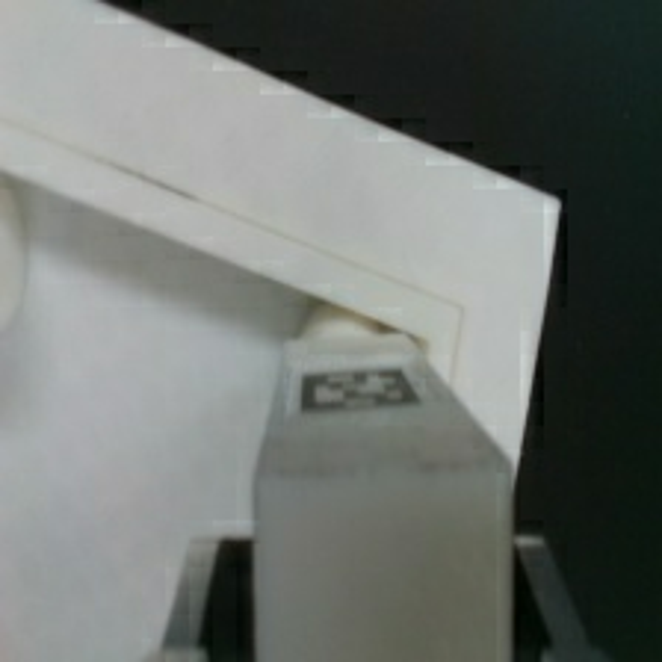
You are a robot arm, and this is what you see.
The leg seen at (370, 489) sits 0.06 meters from the camera.
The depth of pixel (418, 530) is 0.06 meters.
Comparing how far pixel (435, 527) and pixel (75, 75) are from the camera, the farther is pixel (75, 75).
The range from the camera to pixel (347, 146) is 0.12 meters.
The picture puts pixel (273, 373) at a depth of 0.15 meters.
